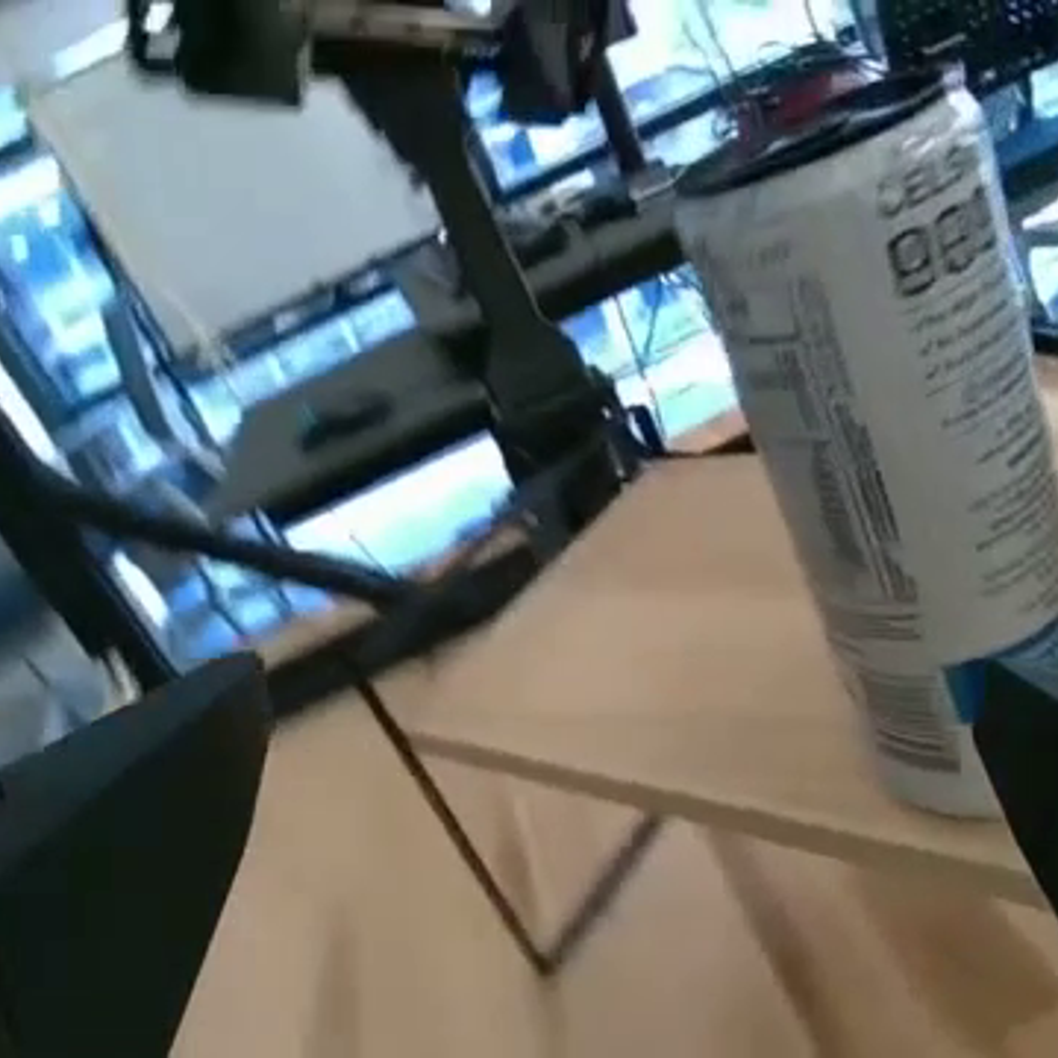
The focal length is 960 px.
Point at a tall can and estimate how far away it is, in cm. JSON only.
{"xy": [841, 221], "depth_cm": 15.9}
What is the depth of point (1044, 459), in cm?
18.5
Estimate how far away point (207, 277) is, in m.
2.98
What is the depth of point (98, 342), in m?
3.27
